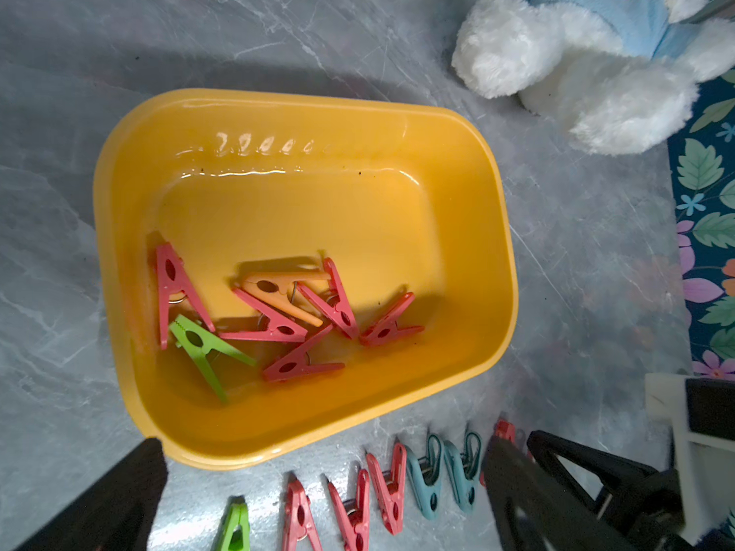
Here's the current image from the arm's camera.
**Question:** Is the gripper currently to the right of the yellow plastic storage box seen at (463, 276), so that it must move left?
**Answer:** no

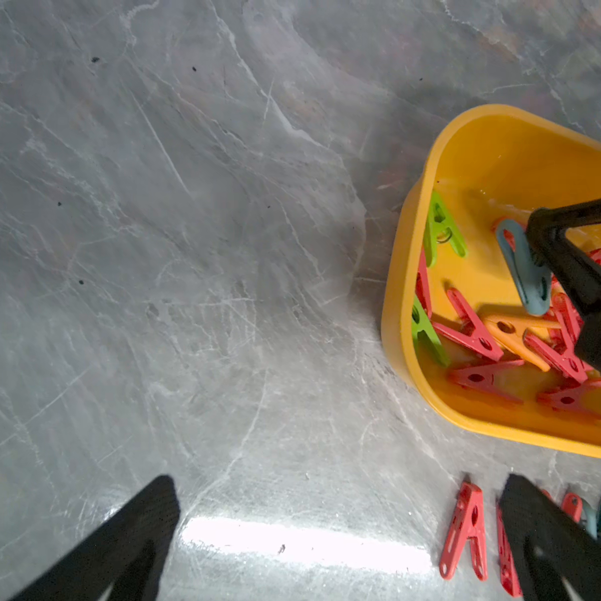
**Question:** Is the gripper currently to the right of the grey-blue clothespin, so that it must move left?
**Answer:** no

